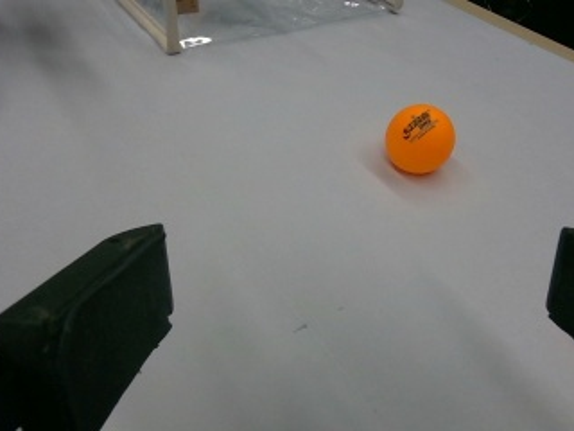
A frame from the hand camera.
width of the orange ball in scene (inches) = 1.5
